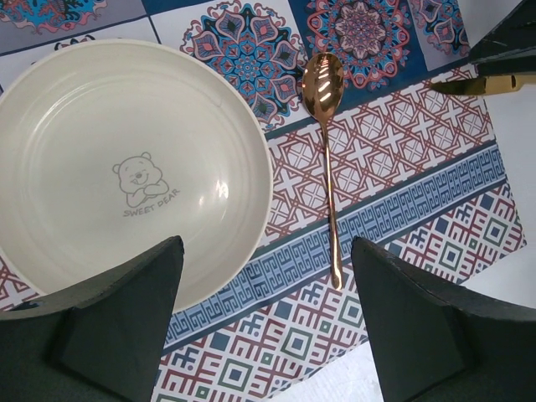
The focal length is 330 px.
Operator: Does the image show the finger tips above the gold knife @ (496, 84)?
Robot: No.
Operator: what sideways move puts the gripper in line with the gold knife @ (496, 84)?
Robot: That's 0.214 metres right.
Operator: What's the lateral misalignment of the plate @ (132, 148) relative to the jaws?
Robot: About 0.106 metres left, I think.
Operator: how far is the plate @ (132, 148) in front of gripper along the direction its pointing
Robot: About 0.115 metres.
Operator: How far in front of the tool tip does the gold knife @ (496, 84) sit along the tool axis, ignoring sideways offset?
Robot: It's 0.202 metres.
